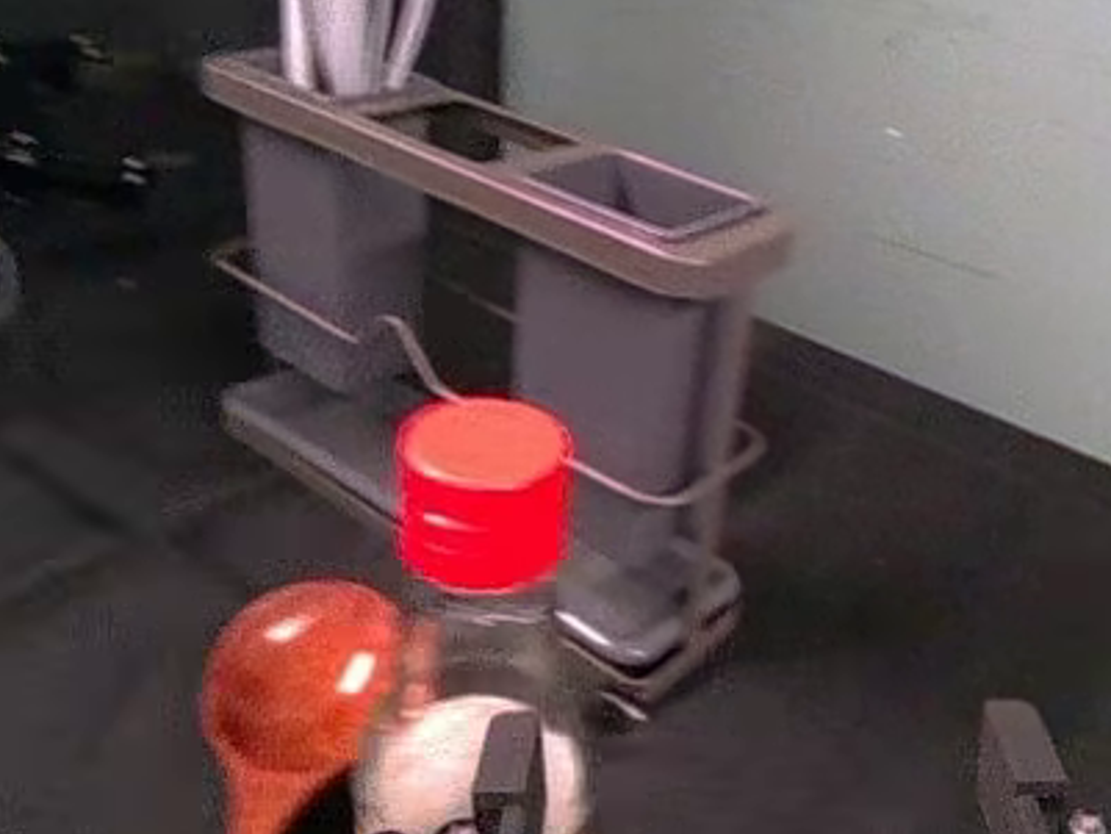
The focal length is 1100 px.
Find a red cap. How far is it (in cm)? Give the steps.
Position in the image: (477, 461)
Edge pixels: (483, 400), (483, 591)
Size in the image = 591 - 400 = 191 px
Physical size: about 3.3 cm
Depth = focal length * physical size / size in the image = 1100 * 3.3 / 191 = 19.0 cm
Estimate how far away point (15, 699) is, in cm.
34.6
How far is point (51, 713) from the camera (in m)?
0.343
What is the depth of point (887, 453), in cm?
52.7
